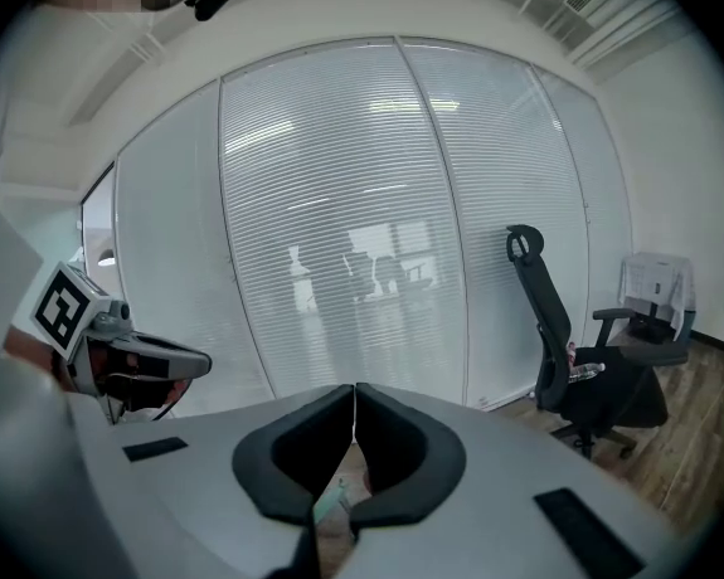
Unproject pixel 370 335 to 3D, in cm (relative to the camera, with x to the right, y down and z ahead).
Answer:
(4.2, 21.7, 88.2)

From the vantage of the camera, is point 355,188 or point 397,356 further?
point 397,356

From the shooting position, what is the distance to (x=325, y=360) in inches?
35.40

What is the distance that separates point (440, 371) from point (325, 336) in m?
0.62

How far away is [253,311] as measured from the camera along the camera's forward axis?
0.85m

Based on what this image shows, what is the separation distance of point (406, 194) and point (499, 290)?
0.66 meters

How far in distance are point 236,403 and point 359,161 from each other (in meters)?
1.50

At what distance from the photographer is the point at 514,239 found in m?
0.71

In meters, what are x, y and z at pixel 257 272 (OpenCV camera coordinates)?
(-0.492, -0.080, 0.826)

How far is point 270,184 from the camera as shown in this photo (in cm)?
76.4

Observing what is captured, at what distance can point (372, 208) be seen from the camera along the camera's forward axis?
794mm

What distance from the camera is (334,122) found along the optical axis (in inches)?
28.38

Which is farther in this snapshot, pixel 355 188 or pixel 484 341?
pixel 484 341

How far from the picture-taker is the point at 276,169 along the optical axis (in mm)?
753

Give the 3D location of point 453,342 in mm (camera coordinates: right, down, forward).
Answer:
(468, 272, 897)

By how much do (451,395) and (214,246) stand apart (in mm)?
1504

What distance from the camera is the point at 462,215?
798mm

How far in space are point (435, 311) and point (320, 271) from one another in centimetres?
56.5

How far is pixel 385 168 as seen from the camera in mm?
764

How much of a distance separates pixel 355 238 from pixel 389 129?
55.6 cm
